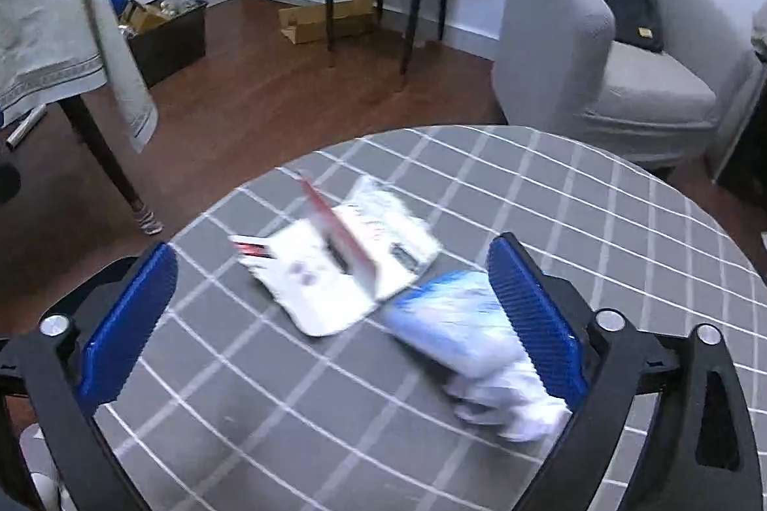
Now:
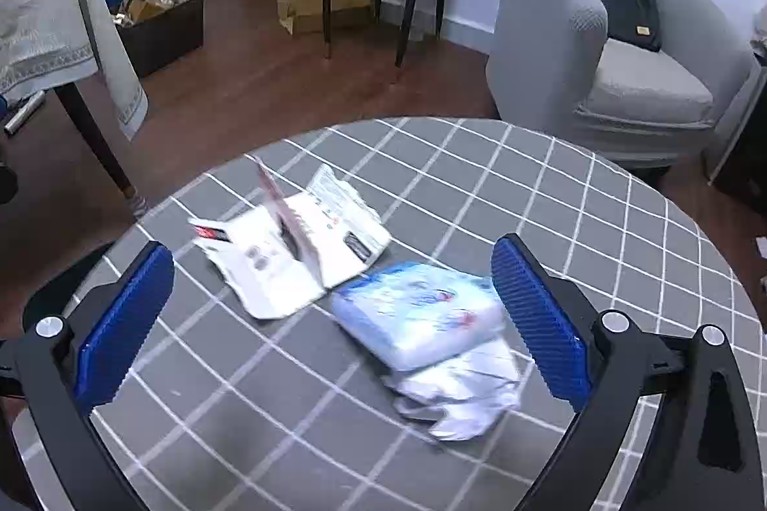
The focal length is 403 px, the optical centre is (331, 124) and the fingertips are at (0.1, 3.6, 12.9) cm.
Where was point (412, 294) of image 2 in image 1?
[475, 302]
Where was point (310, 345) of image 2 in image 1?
[366, 359]
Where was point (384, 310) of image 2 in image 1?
[452, 320]
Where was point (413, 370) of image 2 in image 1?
[484, 376]
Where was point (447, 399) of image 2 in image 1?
[518, 401]
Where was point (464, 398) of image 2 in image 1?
[531, 400]
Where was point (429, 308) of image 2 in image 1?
[495, 315]
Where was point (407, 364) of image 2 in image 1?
[480, 370]
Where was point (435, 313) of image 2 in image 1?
[500, 319]
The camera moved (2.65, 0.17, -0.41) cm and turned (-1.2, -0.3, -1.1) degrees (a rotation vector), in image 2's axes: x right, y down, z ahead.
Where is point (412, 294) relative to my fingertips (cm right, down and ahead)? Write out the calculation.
In image 1: (475, 302)
Lens distortion: too large to triangulate
Depth by eye ≈ 16.1 cm
Right of the camera ≈ 3.5 cm
Down from the camera ≈ 7.4 cm
Offset = (right, down, depth) - fingertips = (3.5, 7.4, 16.1) - (0.1, 3.6, 12.9) = (3.4, 3.8, 3.2) cm
Between the fingers? no
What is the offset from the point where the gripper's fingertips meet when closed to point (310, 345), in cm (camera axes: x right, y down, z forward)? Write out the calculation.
In image 1: (366, 359)
Lens distortion: too large to triangulate
Depth by eye ≈ 18.2 cm
Right of the camera ≈ -1.0 cm
Down from the camera ≈ 11.2 cm
Offset = (right, down, depth) - fingertips = (-1.0, 11.2, 18.2) - (0.1, 3.6, 12.9) = (-1.1, 7.6, 5.3) cm
Between the fingers? no
